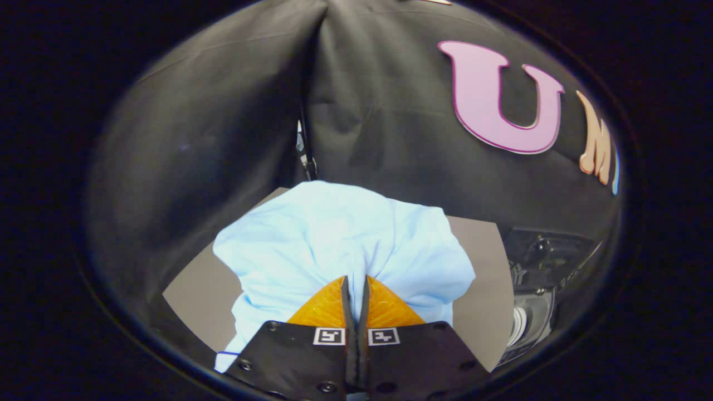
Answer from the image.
The 3D distance between the point at (215, 168) and the small square black-and-white marker at (328, 336) comes to 12.2 in.
Looking at the point at (432, 89) and the small square black-and-white marker at (328, 336), the one further back is the point at (432, 89).
Measured from the camera, the point at (265, 158) is 12.0 in away.
The distance separating the point at (508, 198) and the point at (265, 158) is roughly 21.7 in.
